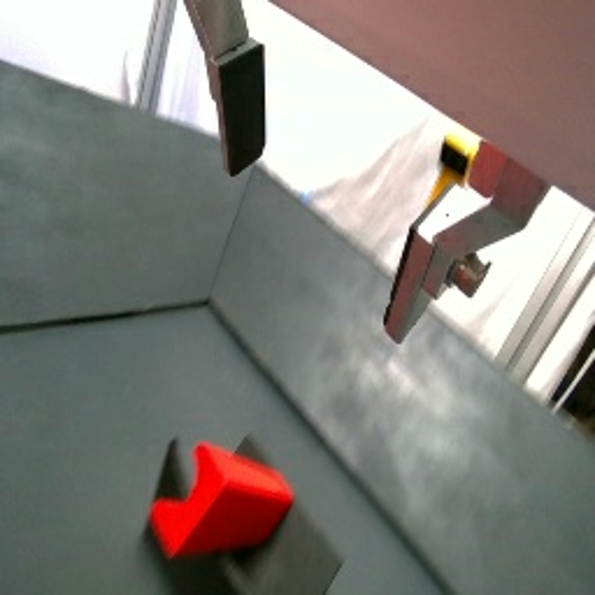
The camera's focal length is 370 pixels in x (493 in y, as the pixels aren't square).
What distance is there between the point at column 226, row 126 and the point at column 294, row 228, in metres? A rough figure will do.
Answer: 0.39 m
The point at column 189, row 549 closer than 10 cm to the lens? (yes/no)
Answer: no
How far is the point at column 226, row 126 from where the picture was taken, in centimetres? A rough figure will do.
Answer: 19 cm
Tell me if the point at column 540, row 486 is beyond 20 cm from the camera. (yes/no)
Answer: yes
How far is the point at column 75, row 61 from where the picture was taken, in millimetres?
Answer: 871 mm
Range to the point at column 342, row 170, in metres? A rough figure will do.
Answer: 0.64 m
